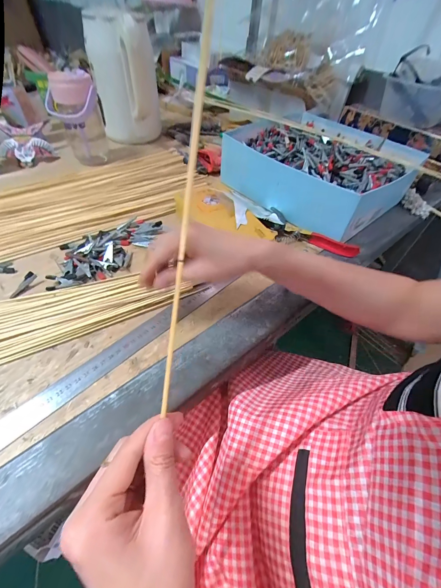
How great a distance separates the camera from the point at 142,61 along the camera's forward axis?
55.9 centimetres

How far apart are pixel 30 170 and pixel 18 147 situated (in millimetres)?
63

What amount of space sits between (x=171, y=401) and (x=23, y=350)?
0.186m

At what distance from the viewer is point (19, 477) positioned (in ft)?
0.743

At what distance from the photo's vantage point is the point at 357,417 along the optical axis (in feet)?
0.970

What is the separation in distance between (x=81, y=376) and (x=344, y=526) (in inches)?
11.43

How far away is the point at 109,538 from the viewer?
13.6cm

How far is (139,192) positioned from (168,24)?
3.130 feet

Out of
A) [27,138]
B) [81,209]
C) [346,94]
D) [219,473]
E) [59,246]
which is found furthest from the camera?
[346,94]

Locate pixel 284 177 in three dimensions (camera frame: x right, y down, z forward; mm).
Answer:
(110, -200, 445)

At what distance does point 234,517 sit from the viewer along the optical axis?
0.277m

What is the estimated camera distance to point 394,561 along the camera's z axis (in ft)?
0.544

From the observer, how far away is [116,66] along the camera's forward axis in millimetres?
562

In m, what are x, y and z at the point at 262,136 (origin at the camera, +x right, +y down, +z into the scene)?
(0.095, -0.353, 0.582)

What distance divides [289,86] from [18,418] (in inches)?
37.88

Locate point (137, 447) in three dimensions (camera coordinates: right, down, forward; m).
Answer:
(-0.054, 0.100, 0.168)

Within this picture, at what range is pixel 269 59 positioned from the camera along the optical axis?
762mm

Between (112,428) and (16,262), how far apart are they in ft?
0.993

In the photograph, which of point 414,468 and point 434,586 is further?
point 414,468

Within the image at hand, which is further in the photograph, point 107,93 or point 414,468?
point 107,93

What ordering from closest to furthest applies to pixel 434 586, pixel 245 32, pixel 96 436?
pixel 434 586
pixel 96 436
pixel 245 32

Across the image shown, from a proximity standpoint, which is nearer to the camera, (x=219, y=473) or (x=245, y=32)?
(x=219, y=473)

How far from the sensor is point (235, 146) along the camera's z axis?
0.497 meters
